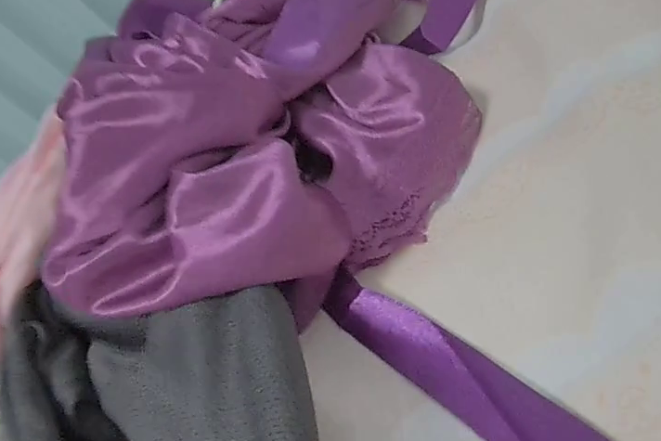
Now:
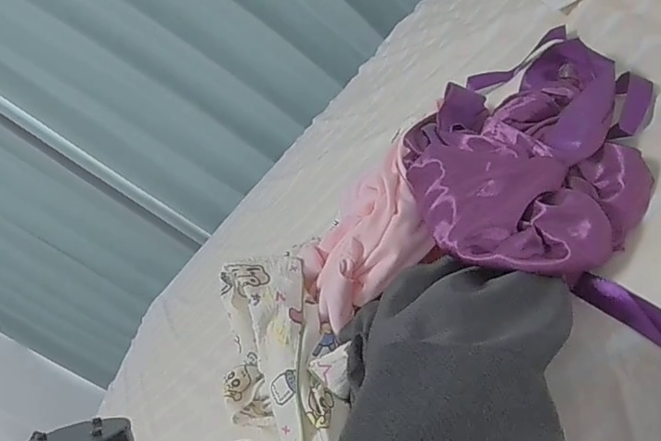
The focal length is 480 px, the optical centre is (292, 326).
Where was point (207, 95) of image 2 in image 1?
out of view
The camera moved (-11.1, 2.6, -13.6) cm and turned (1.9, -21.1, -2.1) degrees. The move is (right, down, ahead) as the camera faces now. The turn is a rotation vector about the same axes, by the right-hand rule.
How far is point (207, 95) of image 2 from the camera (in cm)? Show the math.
Match in image 1: out of view, so can't triangulate
Estimated depth ≈ 157.9 cm
